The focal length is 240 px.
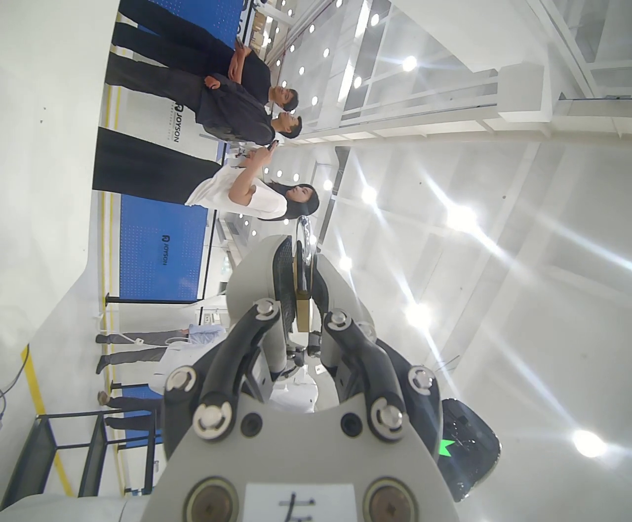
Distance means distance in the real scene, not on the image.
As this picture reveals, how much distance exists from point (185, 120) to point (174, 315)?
256.2cm

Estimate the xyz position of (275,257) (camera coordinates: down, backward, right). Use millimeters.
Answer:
(-2, -106, -14)

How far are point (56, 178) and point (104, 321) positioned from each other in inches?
142.92

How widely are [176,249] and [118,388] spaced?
2482 millimetres

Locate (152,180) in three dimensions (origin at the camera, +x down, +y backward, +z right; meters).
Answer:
(-0.404, -1.154, -0.773)

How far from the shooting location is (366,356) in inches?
3.07

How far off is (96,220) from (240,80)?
6.804 feet

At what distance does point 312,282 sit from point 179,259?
3353 millimetres

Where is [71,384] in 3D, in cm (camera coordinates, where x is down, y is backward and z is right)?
(117.5, -207.7, -225.0)

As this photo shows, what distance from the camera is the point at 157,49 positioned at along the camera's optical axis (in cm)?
153.6

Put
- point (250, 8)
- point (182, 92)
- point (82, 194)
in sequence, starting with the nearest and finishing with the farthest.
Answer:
point (82, 194) → point (182, 92) → point (250, 8)

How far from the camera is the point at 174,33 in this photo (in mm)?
1537

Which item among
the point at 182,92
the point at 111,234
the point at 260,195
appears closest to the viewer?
the point at 260,195

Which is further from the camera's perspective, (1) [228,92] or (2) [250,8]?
(2) [250,8]

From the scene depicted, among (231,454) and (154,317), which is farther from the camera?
(154,317)

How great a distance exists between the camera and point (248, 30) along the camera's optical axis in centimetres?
220.5

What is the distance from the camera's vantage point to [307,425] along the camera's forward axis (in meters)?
0.061

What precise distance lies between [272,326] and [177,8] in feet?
10.602

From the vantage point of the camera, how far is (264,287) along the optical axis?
0.103 meters

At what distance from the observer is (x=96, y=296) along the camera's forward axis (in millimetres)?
2638

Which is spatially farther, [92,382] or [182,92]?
[92,382]

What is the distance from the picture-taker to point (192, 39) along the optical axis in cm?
158.5

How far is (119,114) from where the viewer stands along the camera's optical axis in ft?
7.055
